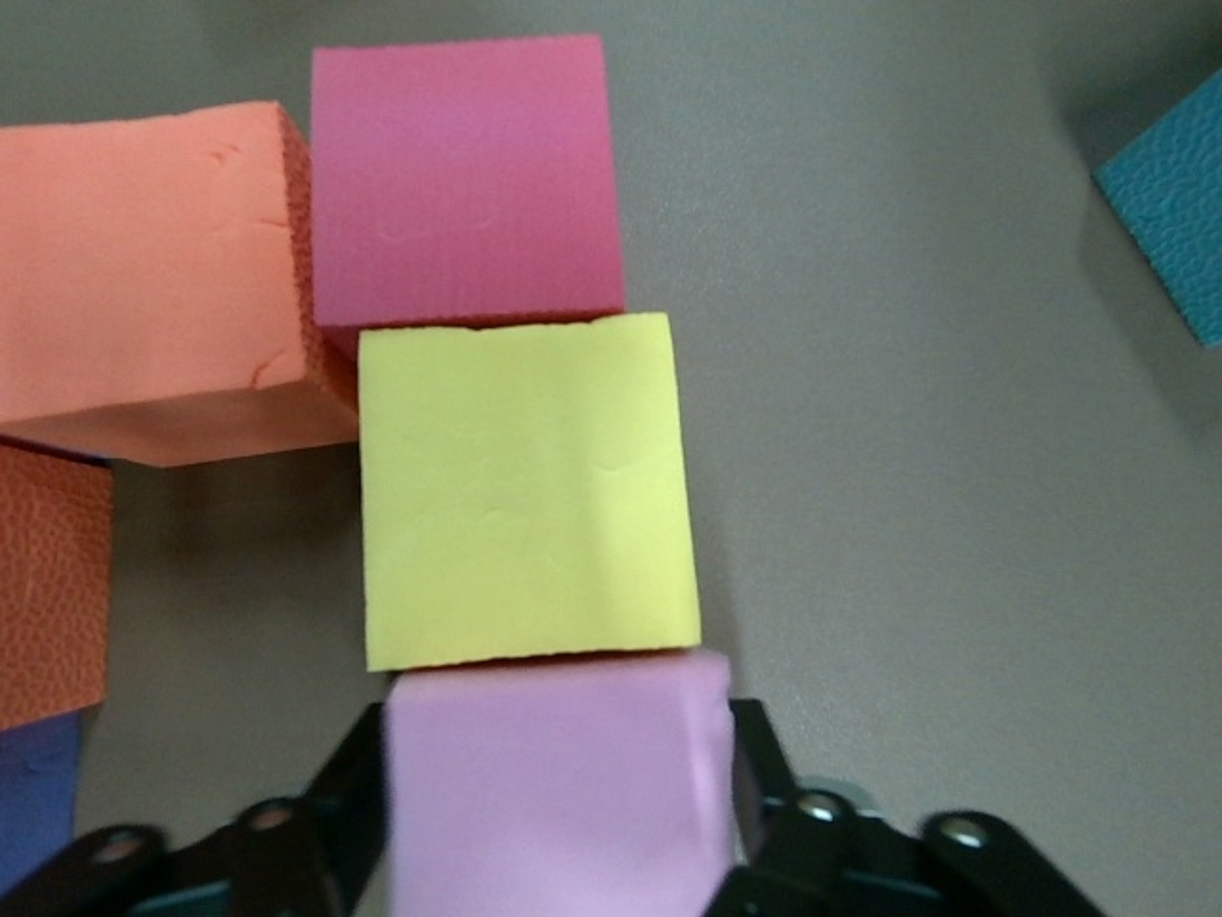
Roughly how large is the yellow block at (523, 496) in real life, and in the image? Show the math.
Actual span ≈ 6.0 cm
Endpoints: (512, 327), (534, 653)
Span in pixels = √((534 - 512)² + (653 - 327)²) = 327 px
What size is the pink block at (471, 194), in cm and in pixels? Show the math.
Actual span ≈ 5.8 cm
Endpoints: (313, 203), (613, 187)
Span in pixels = √((613 - 313)² + (203 - 187)²) = 300 px
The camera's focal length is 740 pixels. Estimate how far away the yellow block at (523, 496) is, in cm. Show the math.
Depth = focal length · actual span / span in pixels = 740 · 6.0 / 327 = 13.6 cm
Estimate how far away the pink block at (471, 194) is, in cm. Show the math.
Depth = focal length · actual span / span in pixels = 740 · 5.8 / 300 = 14.3 cm
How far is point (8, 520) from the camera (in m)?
0.157
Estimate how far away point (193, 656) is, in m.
0.186
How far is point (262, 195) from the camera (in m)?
0.143
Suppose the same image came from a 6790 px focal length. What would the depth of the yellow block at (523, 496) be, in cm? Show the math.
Depth = focal length · actual span / span in pixels = 6790 · 6.0 / 327 = 124.6 cm
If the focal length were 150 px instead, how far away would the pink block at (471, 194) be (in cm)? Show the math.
Depth = focal length · actual span / span in pixels = 150 · 5.8 / 300 = 2.9 cm
